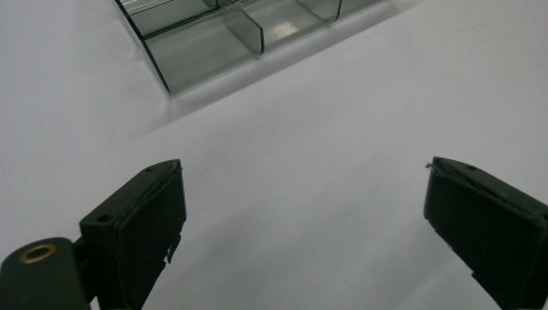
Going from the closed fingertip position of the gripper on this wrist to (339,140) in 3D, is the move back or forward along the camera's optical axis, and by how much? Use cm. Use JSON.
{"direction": "forward", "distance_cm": 3.3}

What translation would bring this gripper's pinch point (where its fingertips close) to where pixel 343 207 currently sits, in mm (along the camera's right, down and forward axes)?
(21, 17, 13)

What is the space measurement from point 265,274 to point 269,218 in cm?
2.3

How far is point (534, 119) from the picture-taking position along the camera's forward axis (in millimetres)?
147

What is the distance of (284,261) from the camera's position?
11.4 cm

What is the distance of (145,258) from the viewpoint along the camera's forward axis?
0.221 ft

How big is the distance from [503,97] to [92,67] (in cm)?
25.3

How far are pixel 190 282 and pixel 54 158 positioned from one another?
10.3cm

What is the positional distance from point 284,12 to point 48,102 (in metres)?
0.17

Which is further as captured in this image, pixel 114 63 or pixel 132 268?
pixel 114 63

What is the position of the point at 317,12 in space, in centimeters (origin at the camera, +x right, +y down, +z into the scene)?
(3.3, -10.4, 20.3)

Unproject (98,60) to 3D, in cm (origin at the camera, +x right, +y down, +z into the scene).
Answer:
(-11.9, -6.4, 18.9)

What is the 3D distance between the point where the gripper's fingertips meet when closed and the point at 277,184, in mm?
24

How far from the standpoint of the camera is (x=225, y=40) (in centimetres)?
18.8

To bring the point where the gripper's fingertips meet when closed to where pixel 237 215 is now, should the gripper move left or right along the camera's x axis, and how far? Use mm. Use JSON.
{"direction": "left", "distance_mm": 27}

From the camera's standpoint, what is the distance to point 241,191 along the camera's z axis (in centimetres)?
13.2

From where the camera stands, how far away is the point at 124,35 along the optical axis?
0.20m

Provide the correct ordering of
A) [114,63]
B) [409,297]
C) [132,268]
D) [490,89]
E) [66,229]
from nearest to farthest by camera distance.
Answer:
[132,268] → [409,297] → [66,229] → [490,89] → [114,63]

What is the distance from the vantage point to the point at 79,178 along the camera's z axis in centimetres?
13.9

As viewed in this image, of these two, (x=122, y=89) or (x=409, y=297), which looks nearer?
(x=409, y=297)

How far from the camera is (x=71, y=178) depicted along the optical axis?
0.458ft

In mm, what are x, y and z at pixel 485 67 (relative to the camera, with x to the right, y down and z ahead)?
(130, -53, 169)

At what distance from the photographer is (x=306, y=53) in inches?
7.22

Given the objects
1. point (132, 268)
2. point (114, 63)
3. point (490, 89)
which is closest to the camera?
point (132, 268)

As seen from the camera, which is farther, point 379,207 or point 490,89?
point 490,89

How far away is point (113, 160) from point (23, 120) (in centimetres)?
6.9

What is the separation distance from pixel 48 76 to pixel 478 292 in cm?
26.0
